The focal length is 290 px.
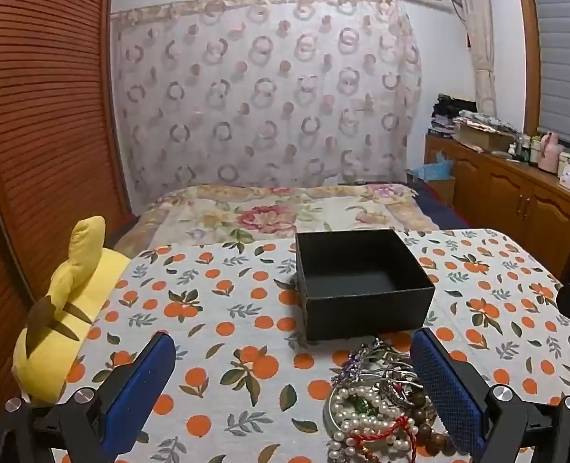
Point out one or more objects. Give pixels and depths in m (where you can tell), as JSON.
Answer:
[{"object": "orange-print cloth", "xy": [223, 355], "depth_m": 0.261}, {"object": "cluttered wooden cabinet", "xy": [522, 193], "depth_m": 1.189}, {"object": "yellow plush toy", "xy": [66, 307], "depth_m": 0.432}, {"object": "wooden wardrobe", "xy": [9, 117]}, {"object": "floral bedspread", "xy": [285, 212], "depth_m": 1.287}]

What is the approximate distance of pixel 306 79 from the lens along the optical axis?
1.922 m

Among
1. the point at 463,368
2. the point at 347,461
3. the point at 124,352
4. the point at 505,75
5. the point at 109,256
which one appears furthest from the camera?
the point at 505,75

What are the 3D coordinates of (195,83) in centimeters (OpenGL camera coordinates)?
(-64.6, 107.5, -185.4)

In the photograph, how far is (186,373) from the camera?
241mm

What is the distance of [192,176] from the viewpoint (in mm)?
2140

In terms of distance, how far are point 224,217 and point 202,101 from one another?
45.47 inches

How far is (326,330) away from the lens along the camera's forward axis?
0.268 m

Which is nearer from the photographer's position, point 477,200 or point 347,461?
point 347,461

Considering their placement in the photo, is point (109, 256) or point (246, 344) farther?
point (109, 256)

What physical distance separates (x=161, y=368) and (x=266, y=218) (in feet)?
3.809

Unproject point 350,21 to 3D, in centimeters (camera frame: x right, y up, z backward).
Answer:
(46.3, 156.8, -172.5)

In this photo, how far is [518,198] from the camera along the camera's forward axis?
122.1 centimetres

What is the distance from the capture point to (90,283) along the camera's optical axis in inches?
19.66

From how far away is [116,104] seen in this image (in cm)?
182.4

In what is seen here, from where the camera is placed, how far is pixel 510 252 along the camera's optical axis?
40.4 cm

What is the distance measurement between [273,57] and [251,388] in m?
2.120

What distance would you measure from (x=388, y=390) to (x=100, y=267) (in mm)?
589
